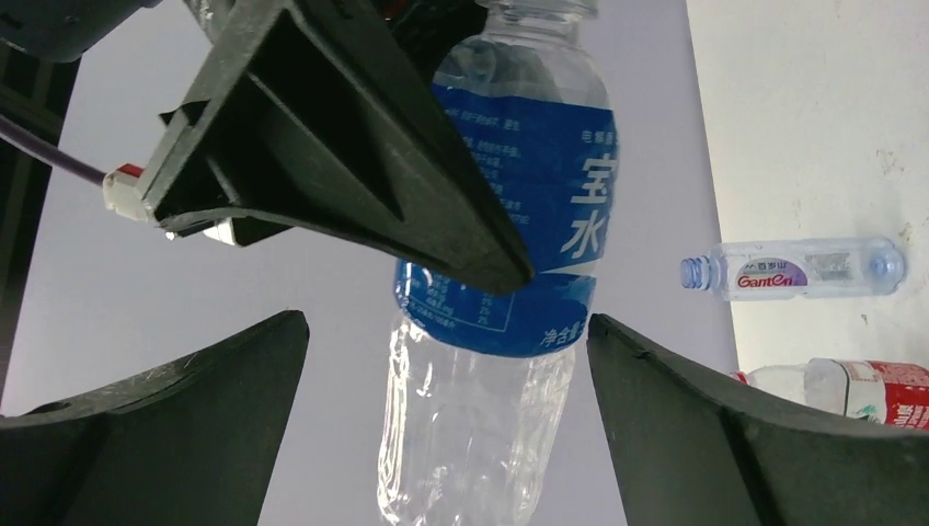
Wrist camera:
I want to know the distance between the gripper fingertips and the small bottle at (875, 391). Measure in mm. Answer in JSON.
Answer: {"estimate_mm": 400}
